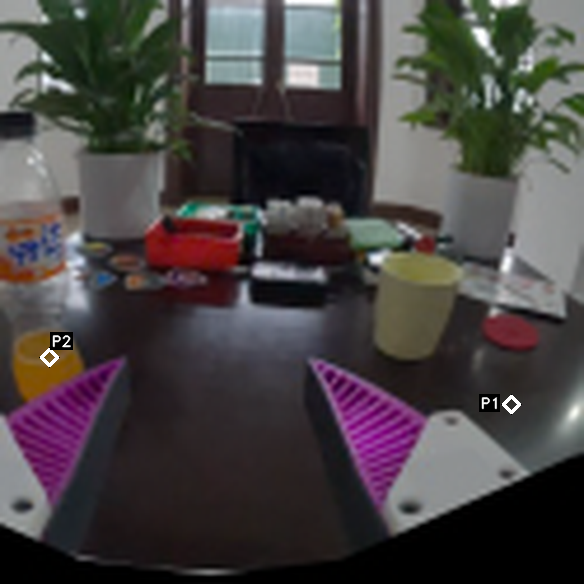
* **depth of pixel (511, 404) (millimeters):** 350
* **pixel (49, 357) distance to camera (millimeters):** 284
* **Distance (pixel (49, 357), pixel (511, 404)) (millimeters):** 420
